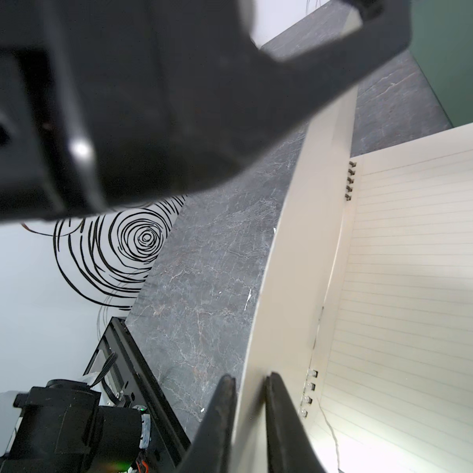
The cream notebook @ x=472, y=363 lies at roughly 16.2cm from the camera.
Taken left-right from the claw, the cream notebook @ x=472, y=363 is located 13.6cm right.
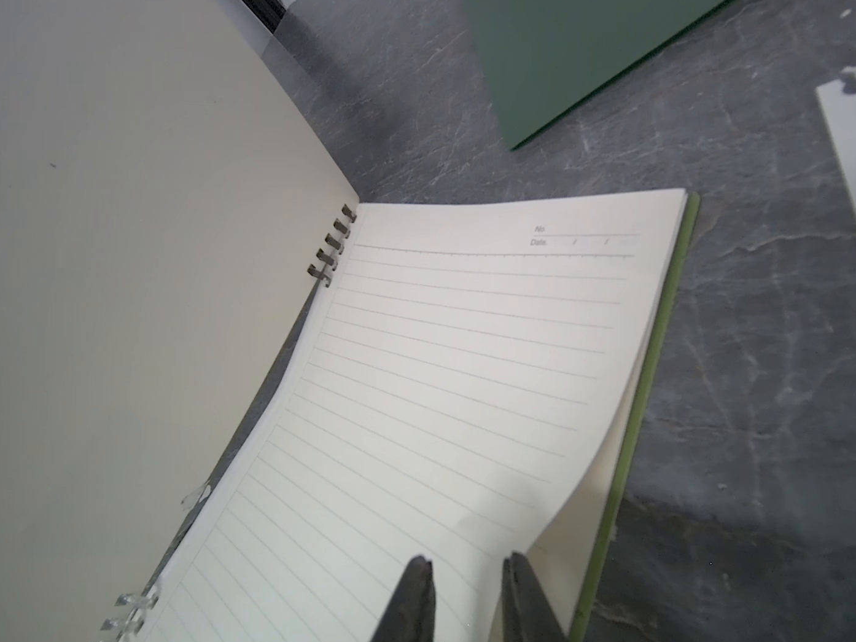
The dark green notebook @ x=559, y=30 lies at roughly 21.5cm from the camera.
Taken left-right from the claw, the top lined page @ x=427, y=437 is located 1.6cm left.
